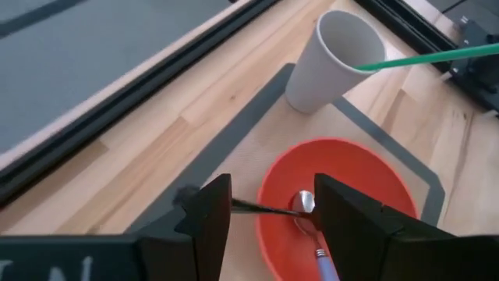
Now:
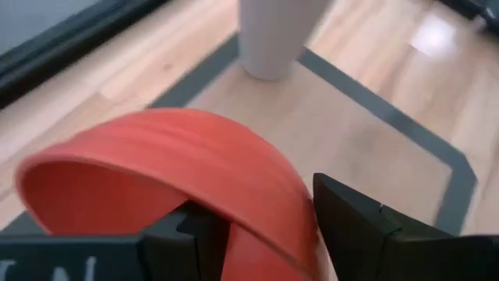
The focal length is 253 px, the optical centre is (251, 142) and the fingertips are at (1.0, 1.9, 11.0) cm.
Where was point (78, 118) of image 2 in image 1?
[167, 139]
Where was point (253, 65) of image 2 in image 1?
[295, 99]
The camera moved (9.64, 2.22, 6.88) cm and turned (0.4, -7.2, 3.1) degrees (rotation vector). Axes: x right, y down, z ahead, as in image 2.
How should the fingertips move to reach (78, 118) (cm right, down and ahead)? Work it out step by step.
Match in image 1: (167, 139)
Lens distortion: small
Corrected for the turn = (167, 139) rotated by (-0.4, 7.2, -3.1) degrees = (201, 144)
Disparity in x = 201 − 78 = 123 px
Pixels from centre = 201 − 251 = -50 px
Depth = (focal length × move right − pixels from centre × move ahead) / disparity = (253 × 9.64 − (-50) × 6.88) / 123 = (2438.92 − (-344)) / 123 = 2782.92 / 123 = 22.6 cm
Right of the camera ≈ -15.7 cm
Down from the camera ≈ -2.2 cm
Offset = (right, down, depth) − fingertips = (-15.7, -2.2, 22.6) − (1.0, 1.9, 11.0) = (-16.7, -4.1, 11.6) cm
Is that point where the fingertips would close? no
